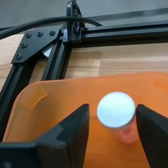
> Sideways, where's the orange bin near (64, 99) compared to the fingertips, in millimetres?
Left 43 mm
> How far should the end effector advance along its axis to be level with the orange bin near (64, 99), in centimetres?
Roughly 3 cm
